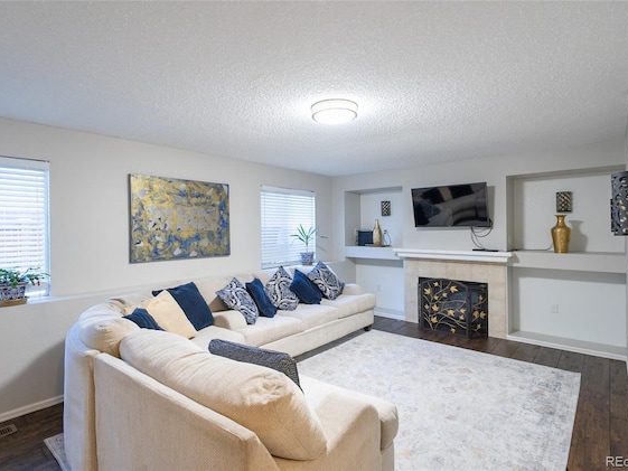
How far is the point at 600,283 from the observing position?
4.19 meters

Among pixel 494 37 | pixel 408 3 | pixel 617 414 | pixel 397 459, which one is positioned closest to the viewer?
pixel 408 3

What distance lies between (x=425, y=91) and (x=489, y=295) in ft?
10.7

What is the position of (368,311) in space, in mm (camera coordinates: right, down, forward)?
(781, 1080, 4869)

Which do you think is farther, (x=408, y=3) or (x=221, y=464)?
(x=408, y=3)

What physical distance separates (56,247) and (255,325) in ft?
6.51

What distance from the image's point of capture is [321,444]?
1.30m

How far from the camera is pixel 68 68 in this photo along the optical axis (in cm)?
209

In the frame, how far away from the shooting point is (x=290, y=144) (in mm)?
3975

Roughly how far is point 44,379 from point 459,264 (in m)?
4.85

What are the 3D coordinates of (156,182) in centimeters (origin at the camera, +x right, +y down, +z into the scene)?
(-177, -59, 391)

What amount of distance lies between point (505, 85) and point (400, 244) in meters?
3.84

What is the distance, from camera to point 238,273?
15.1ft

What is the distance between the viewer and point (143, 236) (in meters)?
3.82

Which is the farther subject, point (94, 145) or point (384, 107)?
point (94, 145)

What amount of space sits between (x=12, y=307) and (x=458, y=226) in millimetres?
5024

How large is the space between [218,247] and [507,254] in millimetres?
3718

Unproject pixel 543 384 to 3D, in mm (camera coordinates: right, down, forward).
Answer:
(2140, 1388, 3171)

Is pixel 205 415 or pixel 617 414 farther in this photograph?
pixel 617 414

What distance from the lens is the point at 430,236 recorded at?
17.3 feet

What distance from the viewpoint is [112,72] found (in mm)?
2137

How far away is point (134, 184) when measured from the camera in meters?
3.74

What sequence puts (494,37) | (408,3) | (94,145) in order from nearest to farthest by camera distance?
1. (408,3)
2. (494,37)
3. (94,145)
